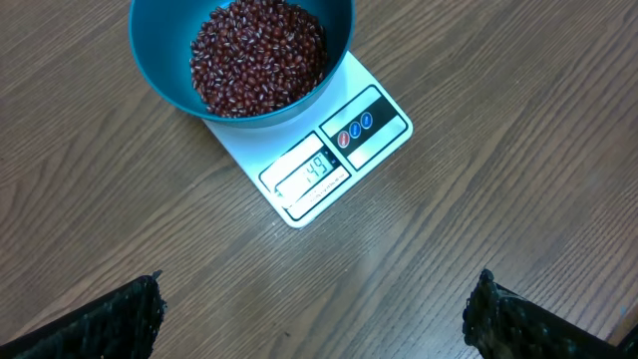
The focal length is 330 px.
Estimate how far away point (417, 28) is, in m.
0.345
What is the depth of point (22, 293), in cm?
29.7
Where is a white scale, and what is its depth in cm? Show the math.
Location: (304, 158)
Edge pixels: (249, 178), (373, 77)
Size in pixels = √((373 - 249)² + (178 - 77)²) = 160 px
Actual size ≈ 15.2 cm
Depth = focal length · actual size / size in pixels = 330 · 15.2 / 160 = 31.4 cm
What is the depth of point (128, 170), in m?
0.318
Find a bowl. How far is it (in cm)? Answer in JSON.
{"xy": [164, 20], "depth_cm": 26.6}
